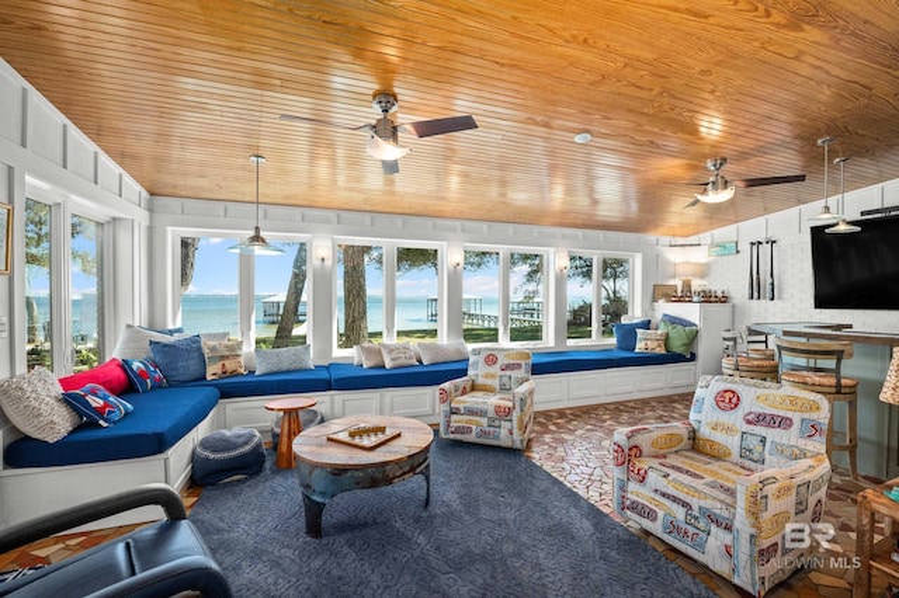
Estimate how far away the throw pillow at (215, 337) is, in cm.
441.4
